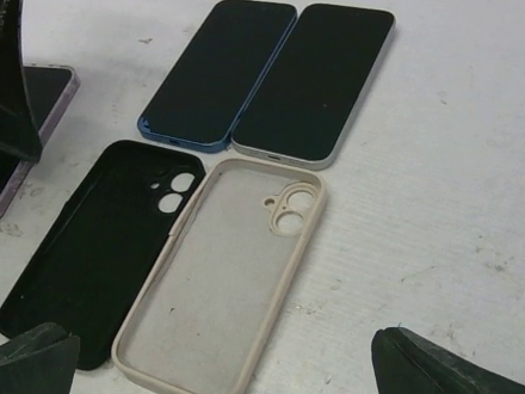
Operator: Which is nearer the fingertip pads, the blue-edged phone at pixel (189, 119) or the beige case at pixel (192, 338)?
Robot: Given the blue-edged phone at pixel (189, 119) and the beige case at pixel (192, 338), the closer one to the gripper is the beige case.
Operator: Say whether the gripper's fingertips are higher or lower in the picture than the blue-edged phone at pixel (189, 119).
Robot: The gripper's fingertips are lower in the picture.
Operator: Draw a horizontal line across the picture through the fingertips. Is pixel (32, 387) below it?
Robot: Yes.
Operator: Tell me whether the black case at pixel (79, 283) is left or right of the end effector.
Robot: Horizontally, the black case at pixel (79, 283) is offset from the gripper to the left.
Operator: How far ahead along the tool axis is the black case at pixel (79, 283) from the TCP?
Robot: To be level with the black case at pixel (79, 283), the gripper must still advance 11.1 centimetres.
